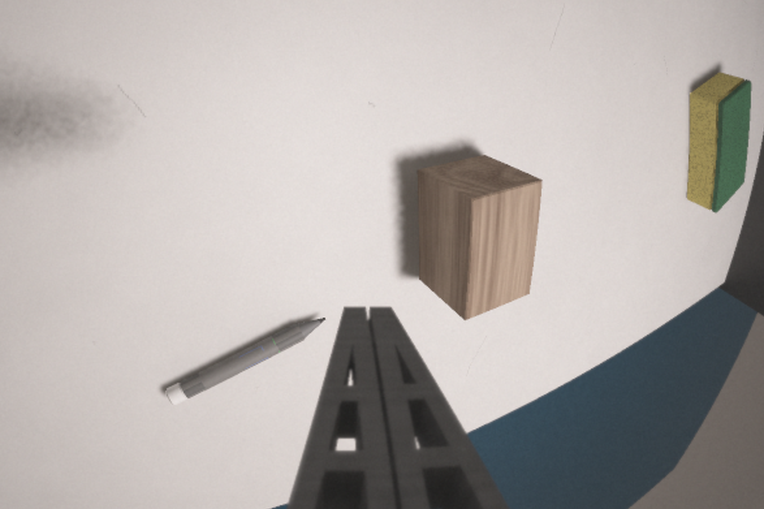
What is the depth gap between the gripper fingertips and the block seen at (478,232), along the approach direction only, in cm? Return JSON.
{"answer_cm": 10.5}

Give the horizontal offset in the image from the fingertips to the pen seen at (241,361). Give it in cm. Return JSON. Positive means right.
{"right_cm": -5.0}

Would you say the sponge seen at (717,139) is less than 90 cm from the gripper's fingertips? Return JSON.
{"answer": true}

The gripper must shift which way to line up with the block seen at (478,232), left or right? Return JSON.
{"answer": "right"}

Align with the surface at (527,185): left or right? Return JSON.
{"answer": "right"}

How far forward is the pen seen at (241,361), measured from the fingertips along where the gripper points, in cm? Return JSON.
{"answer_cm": 9.8}

